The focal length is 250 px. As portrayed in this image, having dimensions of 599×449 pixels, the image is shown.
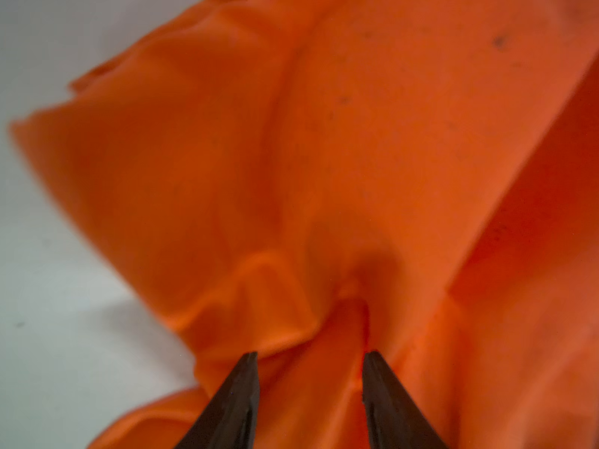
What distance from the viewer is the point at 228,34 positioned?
94mm

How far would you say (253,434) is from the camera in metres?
0.09

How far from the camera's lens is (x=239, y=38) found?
9.4cm

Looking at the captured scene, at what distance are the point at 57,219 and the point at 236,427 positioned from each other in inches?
4.13

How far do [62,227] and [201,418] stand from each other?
0.317 ft

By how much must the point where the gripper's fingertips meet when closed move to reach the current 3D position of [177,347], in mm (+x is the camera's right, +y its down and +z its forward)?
(-66, 8, 34)

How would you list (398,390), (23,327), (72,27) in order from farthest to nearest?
(23,327) → (72,27) → (398,390)

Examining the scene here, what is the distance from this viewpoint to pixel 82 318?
0.399ft

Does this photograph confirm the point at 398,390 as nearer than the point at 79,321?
Yes

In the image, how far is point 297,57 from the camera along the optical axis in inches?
3.86

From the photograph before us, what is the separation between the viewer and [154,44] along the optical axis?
95mm

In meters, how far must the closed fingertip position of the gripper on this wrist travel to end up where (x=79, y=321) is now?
0.11

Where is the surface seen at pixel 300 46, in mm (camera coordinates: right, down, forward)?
(1, -65, 97)

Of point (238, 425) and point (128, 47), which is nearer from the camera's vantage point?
point (238, 425)

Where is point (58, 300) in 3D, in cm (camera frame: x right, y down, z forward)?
(-10.6, 3.2, 11.8)

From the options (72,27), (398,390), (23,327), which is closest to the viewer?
(398,390)

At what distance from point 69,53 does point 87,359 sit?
0.12m

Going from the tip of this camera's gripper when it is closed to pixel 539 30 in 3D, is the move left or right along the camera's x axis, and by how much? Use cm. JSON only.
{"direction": "right", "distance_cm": 7.9}

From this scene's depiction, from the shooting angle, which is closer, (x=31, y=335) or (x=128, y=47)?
(x=128, y=47)

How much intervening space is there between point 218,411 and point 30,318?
0.11 meters

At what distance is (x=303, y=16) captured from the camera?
0.09 m

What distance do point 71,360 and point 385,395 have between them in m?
0.14

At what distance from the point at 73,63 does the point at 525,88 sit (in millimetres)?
166

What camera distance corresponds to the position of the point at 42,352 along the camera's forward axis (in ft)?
0.41

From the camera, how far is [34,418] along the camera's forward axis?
13.3cm

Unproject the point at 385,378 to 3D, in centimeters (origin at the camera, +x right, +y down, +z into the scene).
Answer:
(2.7, 4.4, 7.6)

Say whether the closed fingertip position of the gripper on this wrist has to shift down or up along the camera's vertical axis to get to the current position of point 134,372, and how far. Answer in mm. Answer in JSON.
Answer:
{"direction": "down", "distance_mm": 20}
